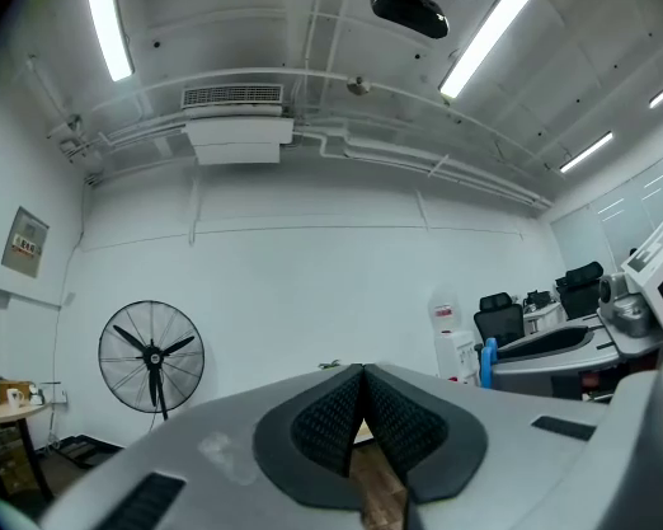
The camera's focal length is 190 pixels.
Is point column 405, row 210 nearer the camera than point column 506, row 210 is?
Yes
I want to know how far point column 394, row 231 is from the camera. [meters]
2.04
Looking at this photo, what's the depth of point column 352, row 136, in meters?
1.64
